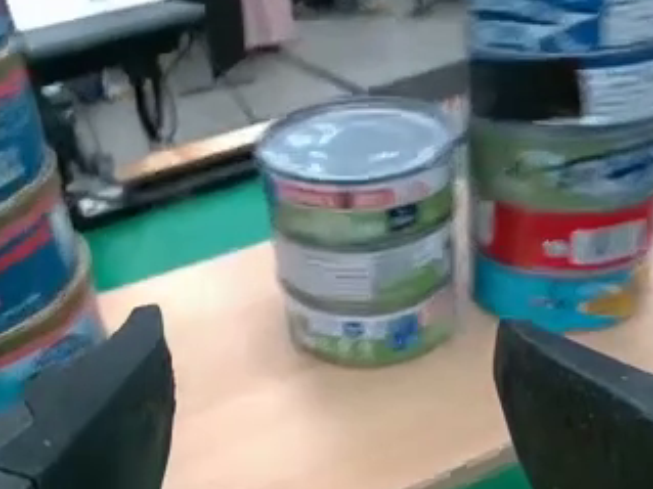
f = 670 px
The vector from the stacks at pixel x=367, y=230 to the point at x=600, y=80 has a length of 10 centimetres.
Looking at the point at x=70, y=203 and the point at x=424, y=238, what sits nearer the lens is the point at x=424, y=238.
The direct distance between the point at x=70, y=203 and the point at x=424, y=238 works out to 62 centimetres.
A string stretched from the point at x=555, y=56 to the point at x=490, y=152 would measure 5 centimetres.
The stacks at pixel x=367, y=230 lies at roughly 26 centimetres from the camera.
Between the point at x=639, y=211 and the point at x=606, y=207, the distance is 2 centimetres.
